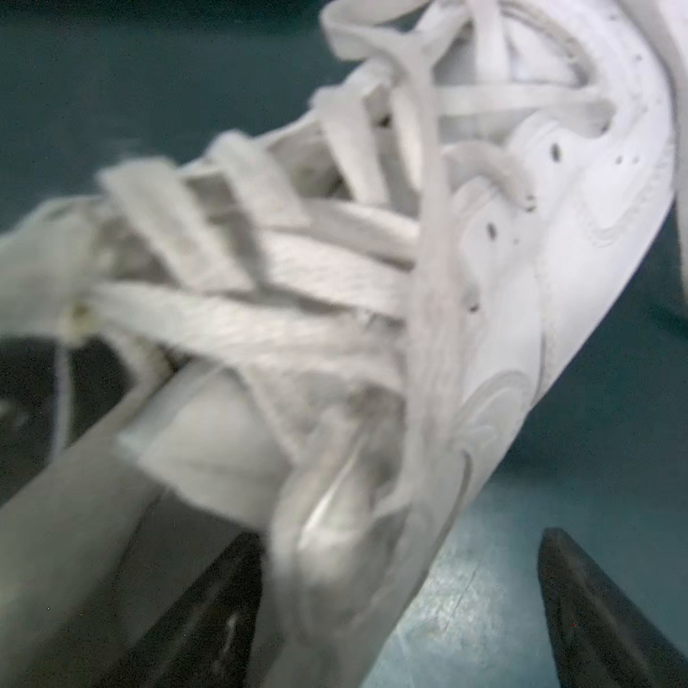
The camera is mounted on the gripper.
To center the shoe located at column 378, row 268 on the tool axis, the gripper moves 0.2 cm left and 6.8 cm up.
Relative to the camera, the shoe located at column 378, row 268 sits at a depth of 6.9 cm.
